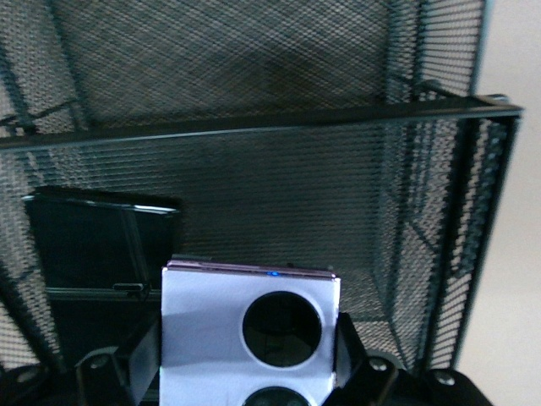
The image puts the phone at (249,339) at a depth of 13.5 centimeters.
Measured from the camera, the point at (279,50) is 24.3 centimeters away.
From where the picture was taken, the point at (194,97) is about 25.9 centimeters away.
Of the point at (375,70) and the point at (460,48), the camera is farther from the point at (375,70).
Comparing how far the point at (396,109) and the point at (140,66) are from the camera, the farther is the point at (140,66).
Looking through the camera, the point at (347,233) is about 30.8 centimeters away.
